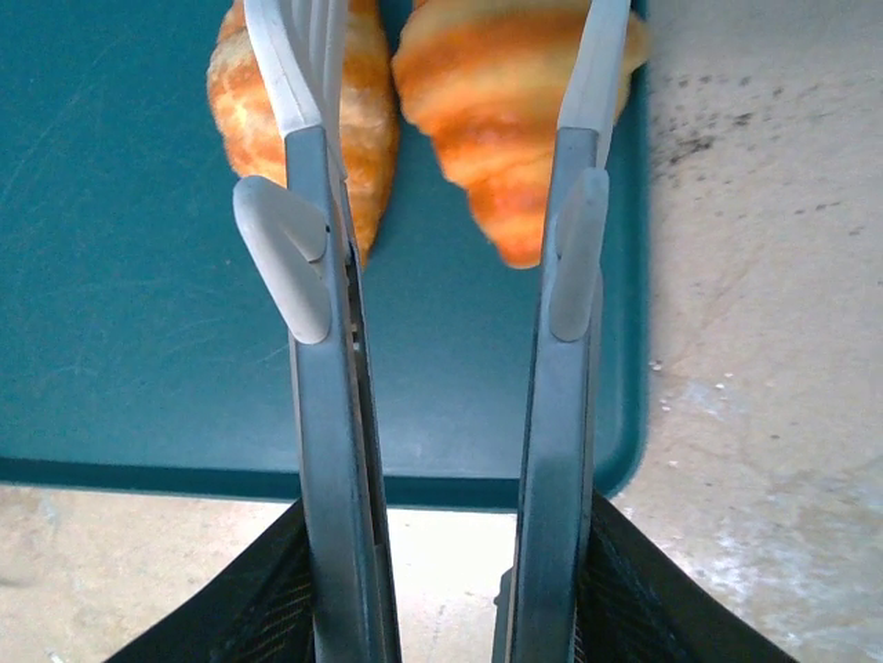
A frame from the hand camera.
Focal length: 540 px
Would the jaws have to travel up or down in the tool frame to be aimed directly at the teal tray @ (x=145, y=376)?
To aim directly at the teal tray @ (x=145, y=376), the end effector must shift, in its own frame, down.
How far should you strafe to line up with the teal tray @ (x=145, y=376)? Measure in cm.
14.8 cm to the left, roughly.
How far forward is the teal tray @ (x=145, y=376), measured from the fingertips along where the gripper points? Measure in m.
That'd be 0.149 m.
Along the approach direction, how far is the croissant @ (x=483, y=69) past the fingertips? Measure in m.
About 0.108 m.
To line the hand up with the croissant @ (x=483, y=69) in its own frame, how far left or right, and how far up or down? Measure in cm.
Move 0.9 cm to the right and 6.7 cm up.
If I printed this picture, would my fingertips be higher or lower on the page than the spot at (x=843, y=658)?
In the picture, the fingertips appear higher than the spot at (x=843, y=658).
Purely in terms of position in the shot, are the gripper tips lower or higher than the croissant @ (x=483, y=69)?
The gripper tips are lower in the shot.
